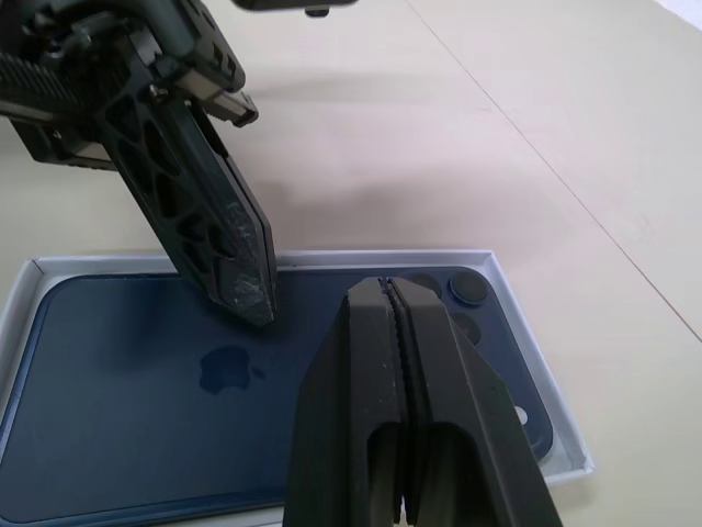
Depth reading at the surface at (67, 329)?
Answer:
It's 13.0 centimetres away.
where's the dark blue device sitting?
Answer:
It's in the white box on the table.
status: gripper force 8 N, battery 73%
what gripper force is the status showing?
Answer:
The gripper force is 8 N.
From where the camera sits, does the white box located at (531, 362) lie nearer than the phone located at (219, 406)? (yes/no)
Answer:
no
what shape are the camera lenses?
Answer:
round
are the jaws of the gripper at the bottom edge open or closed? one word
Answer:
closed
